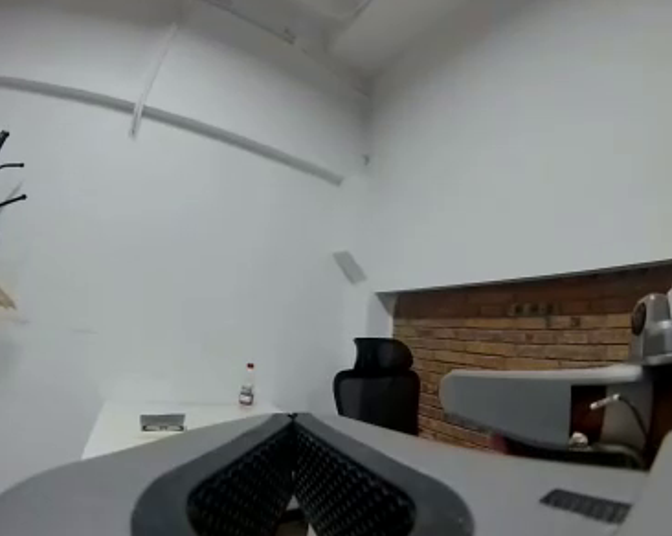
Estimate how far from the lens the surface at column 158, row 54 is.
Looks like 3.8 ft.

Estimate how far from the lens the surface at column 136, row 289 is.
Looks like 3.5 ft.

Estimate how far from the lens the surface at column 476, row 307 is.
Looks like 4.4 ft.

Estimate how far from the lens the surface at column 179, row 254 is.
Looks like 3.9 ft.

